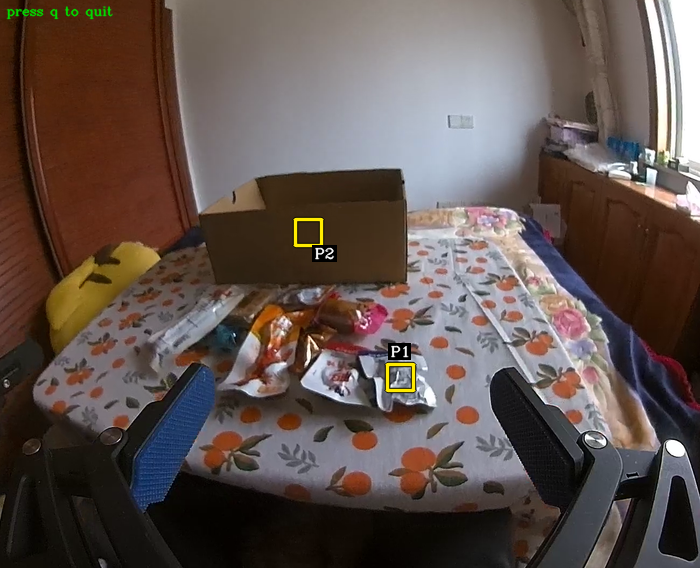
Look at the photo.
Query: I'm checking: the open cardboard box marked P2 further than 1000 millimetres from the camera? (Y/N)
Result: N
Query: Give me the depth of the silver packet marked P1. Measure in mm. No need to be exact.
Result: 290 millimetres.
